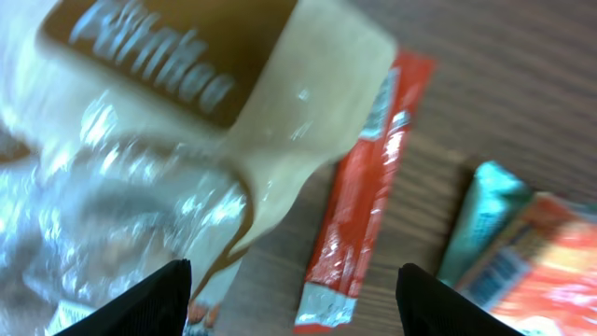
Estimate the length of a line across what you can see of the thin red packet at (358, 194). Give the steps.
Actual size ~ 2.7 cm
Edges: (334, 186), (385, 203)
Apparent size = sqrt((385 - 334)**2 + (203 - 186)**2) = 54 px
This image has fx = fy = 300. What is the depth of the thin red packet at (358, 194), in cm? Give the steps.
Distance from the camera = focal length * actual size / apparent size = 300 * 2.7 / 54 = 15.0 cm
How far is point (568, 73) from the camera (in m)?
0.154
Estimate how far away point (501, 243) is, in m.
0.136
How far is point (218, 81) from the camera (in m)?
0.125
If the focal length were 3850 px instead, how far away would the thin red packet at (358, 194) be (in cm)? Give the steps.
Distance from the camera = focal length * actual size / apparent size = 3850 * 2.7 / 54 = 192.5 cm
